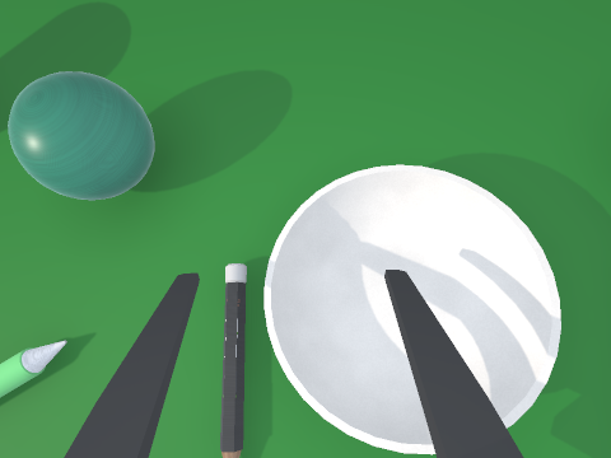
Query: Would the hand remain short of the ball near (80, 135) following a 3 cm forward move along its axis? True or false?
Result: true
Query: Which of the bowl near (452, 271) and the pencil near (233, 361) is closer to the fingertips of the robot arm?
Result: pencil
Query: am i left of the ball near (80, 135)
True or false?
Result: false
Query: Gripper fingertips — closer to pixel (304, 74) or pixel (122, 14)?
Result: pixel (304, 74)
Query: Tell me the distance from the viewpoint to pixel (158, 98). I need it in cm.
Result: 23
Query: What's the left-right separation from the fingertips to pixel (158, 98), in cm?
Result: left 9
